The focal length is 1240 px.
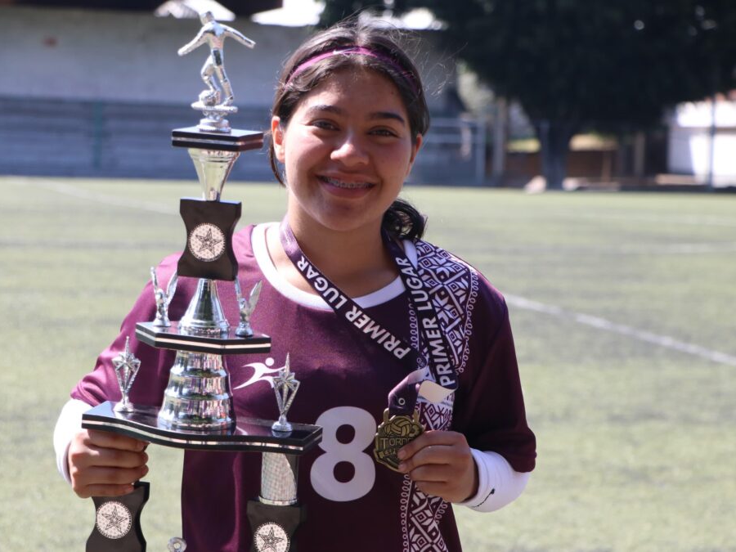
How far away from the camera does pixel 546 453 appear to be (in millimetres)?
4950

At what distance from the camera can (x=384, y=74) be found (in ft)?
6.92

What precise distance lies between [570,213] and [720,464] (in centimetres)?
1454

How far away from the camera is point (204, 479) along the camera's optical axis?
7.05ft

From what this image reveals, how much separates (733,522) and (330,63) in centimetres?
276

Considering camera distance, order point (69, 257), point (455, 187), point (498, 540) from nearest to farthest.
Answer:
point (498, 540) < point (69, 257) < point (455, 187)

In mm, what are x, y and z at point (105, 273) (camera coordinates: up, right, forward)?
(19, -2067, 9748)

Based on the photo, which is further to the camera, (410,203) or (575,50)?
(575,50)

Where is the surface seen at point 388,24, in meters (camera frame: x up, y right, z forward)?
(0.51, 0.04, 2.54)

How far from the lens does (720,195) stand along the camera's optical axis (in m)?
28.2

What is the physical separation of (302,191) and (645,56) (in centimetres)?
3159

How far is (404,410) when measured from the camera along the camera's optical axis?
1937mm

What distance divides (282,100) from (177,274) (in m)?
0.43

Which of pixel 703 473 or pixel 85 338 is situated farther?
pixel 85 338

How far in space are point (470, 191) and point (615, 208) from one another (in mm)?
6483

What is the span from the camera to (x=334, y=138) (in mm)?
2054

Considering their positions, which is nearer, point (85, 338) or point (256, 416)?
point (256, 416)

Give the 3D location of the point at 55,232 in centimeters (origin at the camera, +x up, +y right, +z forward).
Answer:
(45, -322, 1270)

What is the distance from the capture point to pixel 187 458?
7.19 feet

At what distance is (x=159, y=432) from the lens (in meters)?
1.81

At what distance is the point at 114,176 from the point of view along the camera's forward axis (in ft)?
96.4

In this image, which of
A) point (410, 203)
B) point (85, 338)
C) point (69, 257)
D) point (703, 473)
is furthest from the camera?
point (69, 257)

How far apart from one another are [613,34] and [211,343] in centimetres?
3170
